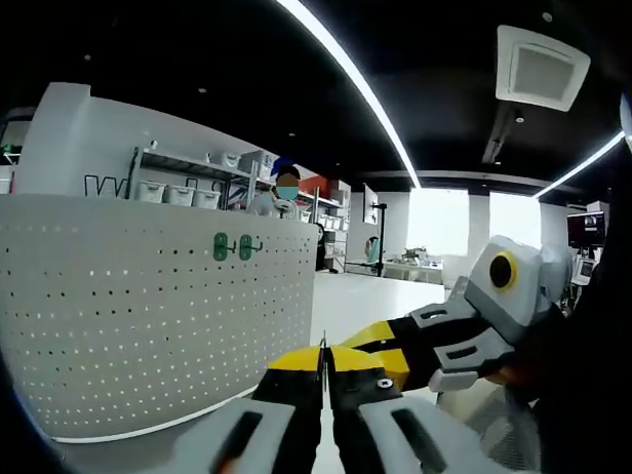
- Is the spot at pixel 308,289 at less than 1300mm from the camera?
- yep
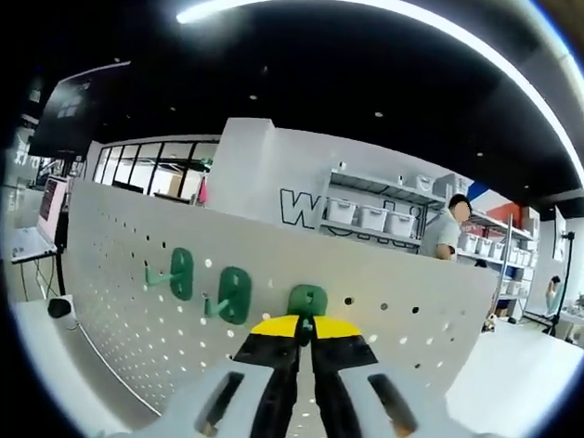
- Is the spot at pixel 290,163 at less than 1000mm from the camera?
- nope
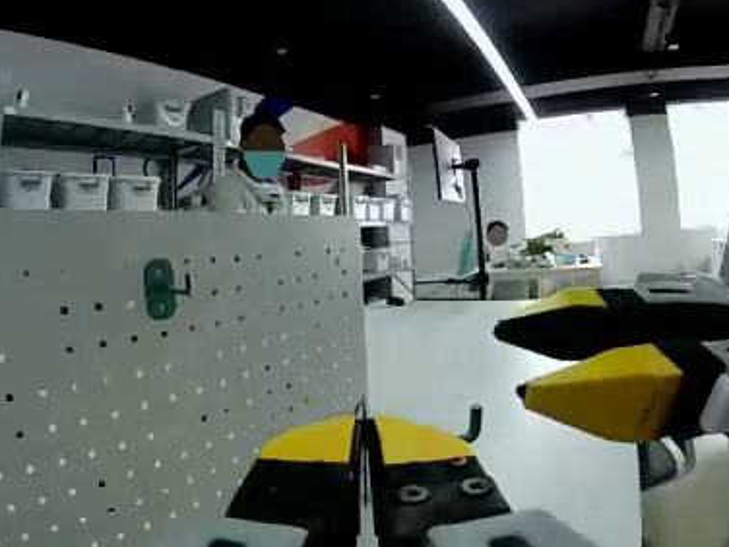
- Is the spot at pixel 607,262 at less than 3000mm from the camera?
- nope
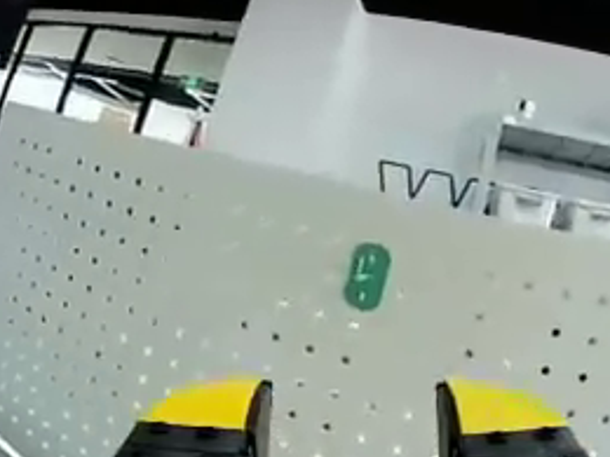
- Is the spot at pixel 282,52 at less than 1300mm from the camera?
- nope
